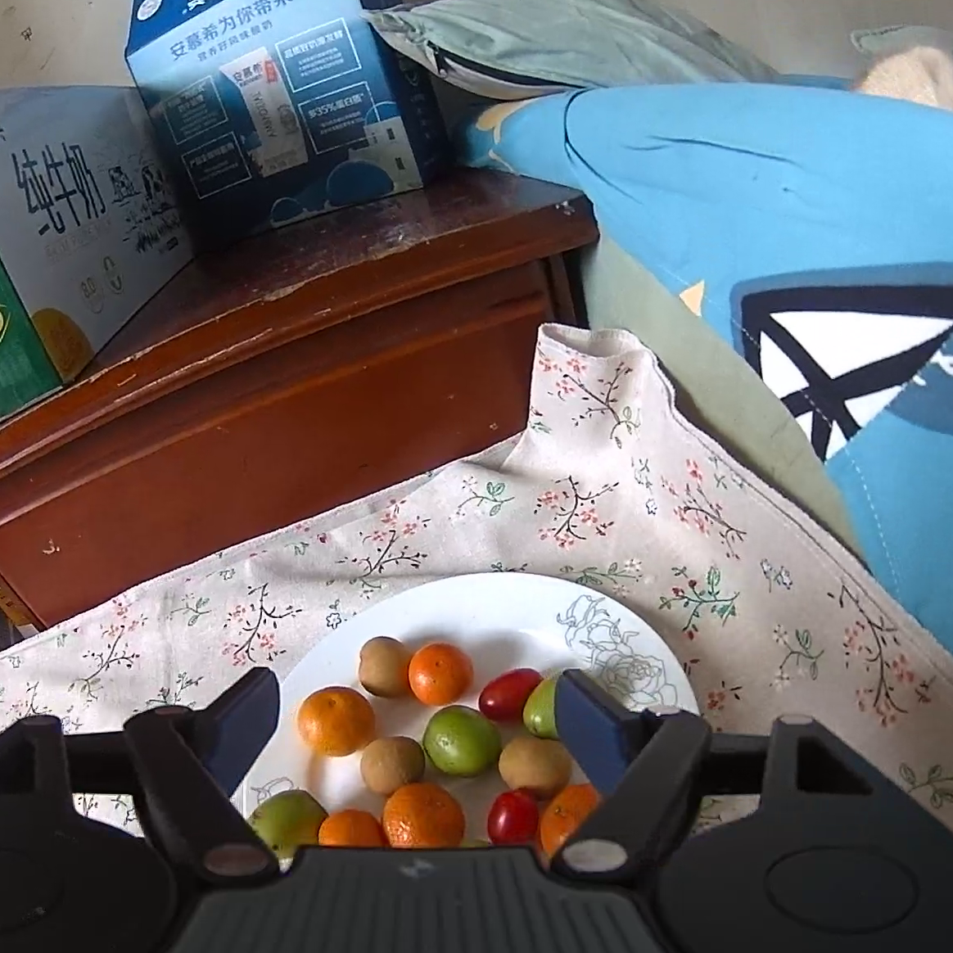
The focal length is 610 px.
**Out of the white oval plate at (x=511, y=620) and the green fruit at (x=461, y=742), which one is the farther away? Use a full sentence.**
Of the white oval plate at (x=511, y=620) and the green fruit at (x=461, y=742), the one farther from the camera is the white oval plate.

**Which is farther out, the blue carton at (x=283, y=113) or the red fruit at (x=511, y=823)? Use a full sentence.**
From the camera's viewpoint, the farther of the blue carton at (x=283, y=113) and the red fruit at (x=511, y=823) is the blue carton.

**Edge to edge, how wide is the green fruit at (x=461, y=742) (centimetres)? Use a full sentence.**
A gripper closing on the green fruit at (x=461, y=742) needs an opening of about 3.2 cm.

